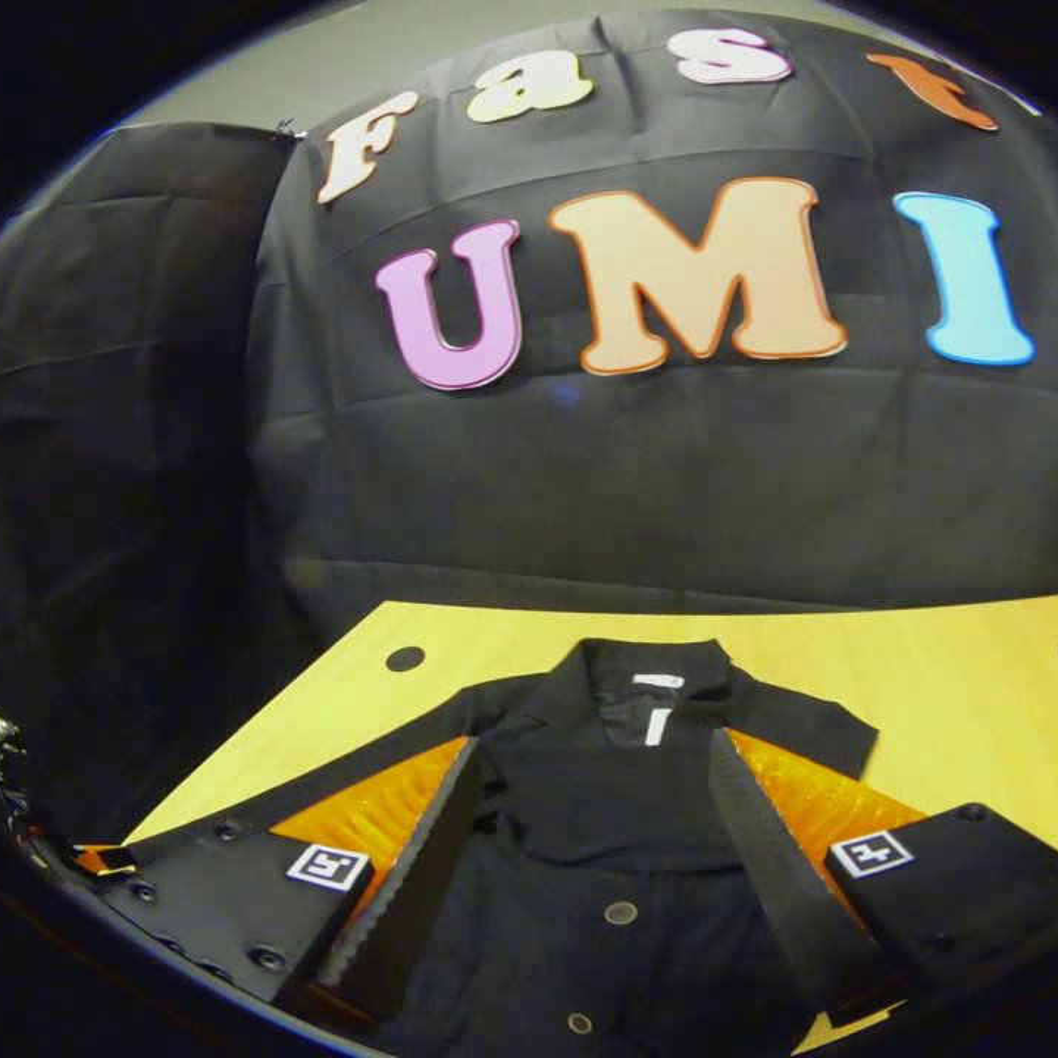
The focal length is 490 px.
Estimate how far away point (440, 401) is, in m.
0.72
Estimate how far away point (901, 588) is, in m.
0.59
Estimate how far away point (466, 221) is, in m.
0.54
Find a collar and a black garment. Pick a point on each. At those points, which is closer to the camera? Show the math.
Collar: at (600, 666), depth ≈ 51.2 cm
Black garment: at (613, 850), depth ≈ 30.2 cm
Depths: 30.2 < 51.2
Answer: black garment
